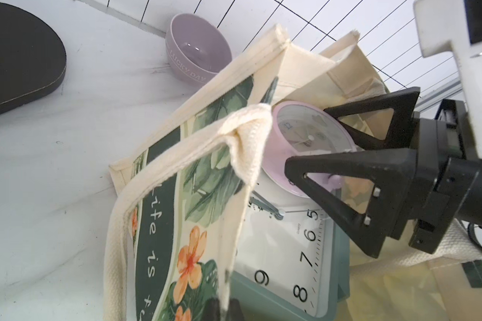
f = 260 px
the pink clock side relative to gripper (left/right): right
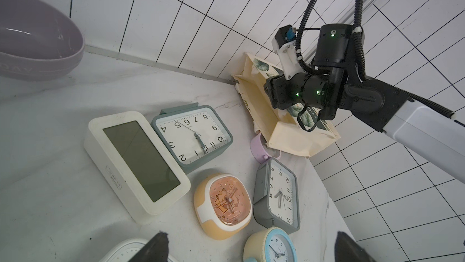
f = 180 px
the grey square analogue alarm clock near (277, 211) side relative to gripper (left/right): right
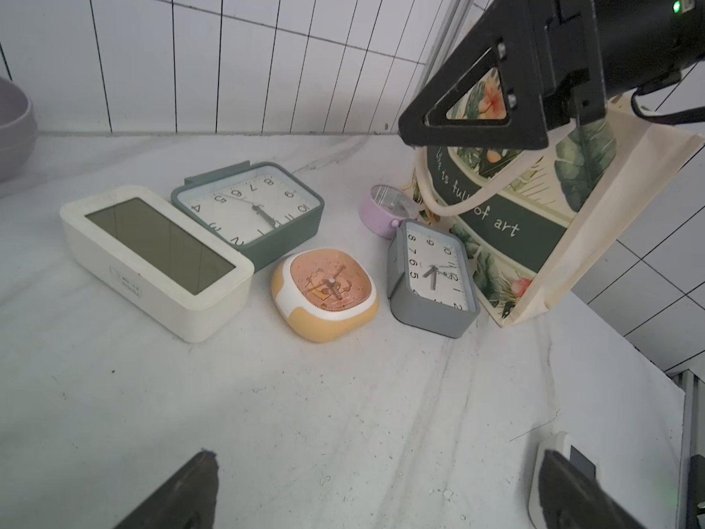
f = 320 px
the canvas bag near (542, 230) side relative to gripper (left/right): right
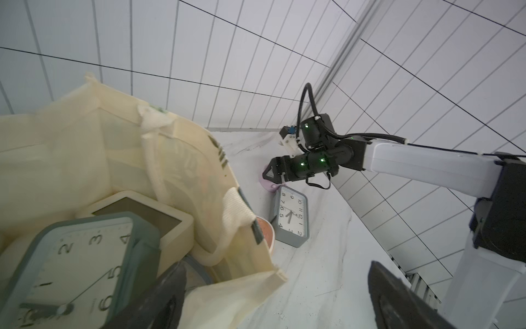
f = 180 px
the alarm clock near (289, 215) side relative to gripper (left/right): right
